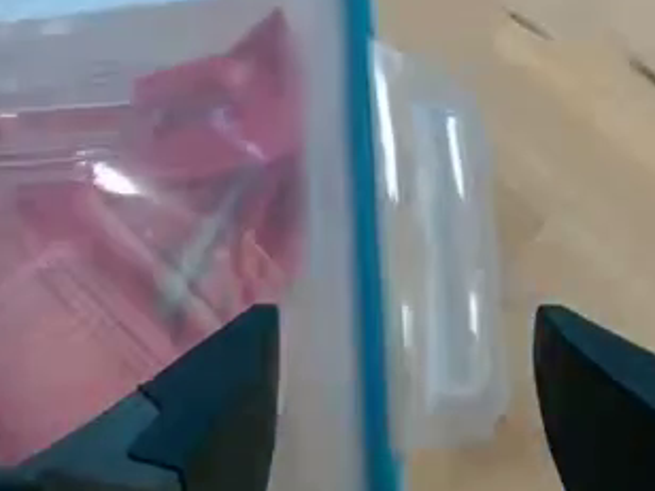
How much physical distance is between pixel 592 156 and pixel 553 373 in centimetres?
13.5

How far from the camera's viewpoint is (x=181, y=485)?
0.206 ft

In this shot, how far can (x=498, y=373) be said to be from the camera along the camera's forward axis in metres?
0.20

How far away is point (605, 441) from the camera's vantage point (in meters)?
0.08

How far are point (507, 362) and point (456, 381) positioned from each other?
16mm

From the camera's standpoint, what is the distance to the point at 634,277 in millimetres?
201

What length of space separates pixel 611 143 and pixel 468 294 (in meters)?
0.07

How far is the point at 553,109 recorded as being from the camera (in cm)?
21.6

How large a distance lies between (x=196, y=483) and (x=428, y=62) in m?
0.18

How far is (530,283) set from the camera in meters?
0.20

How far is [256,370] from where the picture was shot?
0.09 m

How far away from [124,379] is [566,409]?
0.438 ft

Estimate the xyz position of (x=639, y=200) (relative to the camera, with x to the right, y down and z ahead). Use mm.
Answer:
(96, -14, 206)

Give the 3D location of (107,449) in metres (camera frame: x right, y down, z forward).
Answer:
(-0.020, 0.019, 0.064)

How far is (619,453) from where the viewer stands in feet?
0.26

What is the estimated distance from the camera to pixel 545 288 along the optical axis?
203 millimetres

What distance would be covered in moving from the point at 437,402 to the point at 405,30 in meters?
0.12

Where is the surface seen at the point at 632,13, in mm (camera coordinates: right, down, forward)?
(102, -77, 221)
